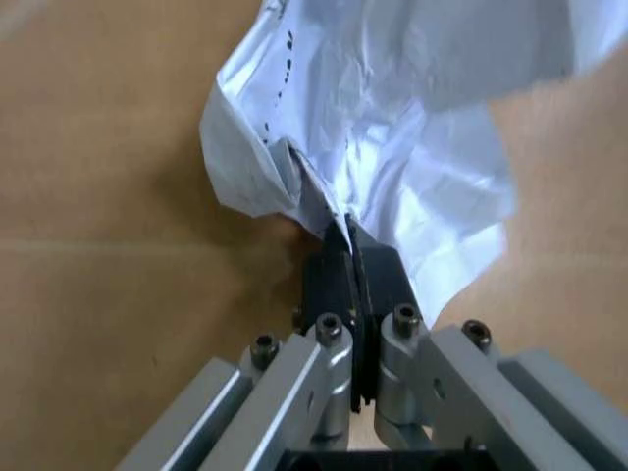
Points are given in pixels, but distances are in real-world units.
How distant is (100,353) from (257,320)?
0.200 feet

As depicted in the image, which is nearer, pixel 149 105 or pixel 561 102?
pixel 149 105

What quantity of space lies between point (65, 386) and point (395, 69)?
16.3 centimetres

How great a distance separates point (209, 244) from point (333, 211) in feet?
0.18

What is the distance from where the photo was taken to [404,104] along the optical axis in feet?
0.46

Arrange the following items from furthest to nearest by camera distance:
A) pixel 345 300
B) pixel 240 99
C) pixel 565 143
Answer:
pixel 565 143 > pixel 240 99 > pixel 345 300

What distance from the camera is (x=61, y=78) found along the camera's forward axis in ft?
0.44

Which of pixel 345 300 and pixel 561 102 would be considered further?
pixel 561 102

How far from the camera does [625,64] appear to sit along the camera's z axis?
0.613 feet

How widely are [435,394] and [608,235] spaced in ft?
0.52

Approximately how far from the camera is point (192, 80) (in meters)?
0.14

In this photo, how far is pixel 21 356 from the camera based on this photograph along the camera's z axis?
0.12 meters

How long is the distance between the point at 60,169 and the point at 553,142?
24.0cm

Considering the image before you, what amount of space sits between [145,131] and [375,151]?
100mm

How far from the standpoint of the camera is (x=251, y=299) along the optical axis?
0.13m

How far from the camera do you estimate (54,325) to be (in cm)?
12.0

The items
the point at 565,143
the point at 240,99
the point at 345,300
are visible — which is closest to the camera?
the point at 345,300

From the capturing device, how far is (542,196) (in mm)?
164

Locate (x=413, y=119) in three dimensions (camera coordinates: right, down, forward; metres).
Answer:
(0.045, -0.039, 0.140)

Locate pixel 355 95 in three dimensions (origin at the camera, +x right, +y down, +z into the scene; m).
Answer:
(0.019, -0.045, 0.135)

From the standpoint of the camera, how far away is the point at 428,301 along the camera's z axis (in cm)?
13.3

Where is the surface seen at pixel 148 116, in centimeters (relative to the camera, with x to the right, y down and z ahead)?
(-7.2, -4.0, 13.8)

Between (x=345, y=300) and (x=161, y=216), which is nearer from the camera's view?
(x=345, y=300)
